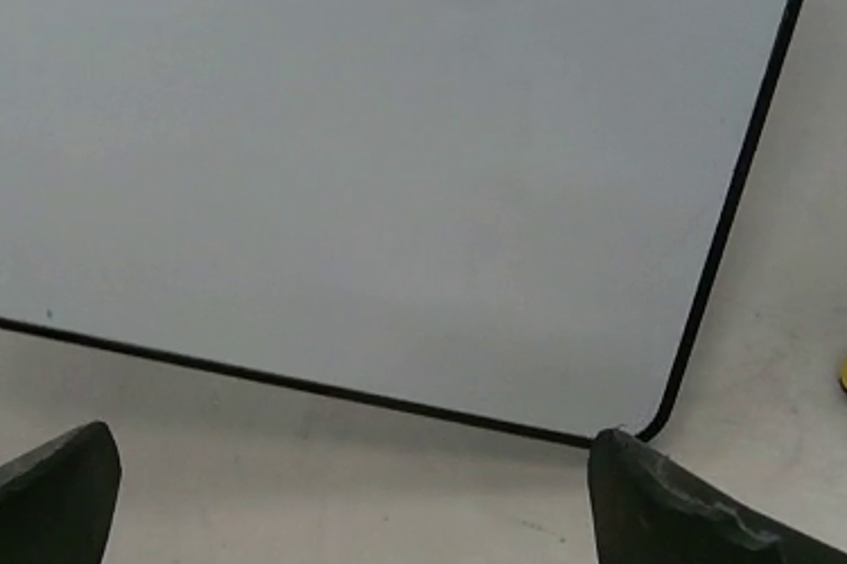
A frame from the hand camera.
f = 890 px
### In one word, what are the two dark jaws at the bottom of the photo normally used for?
Gripping

### Can you confirm the jaws are lined up with the whiteboard located at <276, 84> to within 0.04 m?
no

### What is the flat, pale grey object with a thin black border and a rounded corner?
Most likely a whiteboard

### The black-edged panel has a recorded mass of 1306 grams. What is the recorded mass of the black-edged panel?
The recorded mass of the black-edged panel is 1306 grams.

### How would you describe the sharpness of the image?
The image is somewhat soft and lacks fine detail.

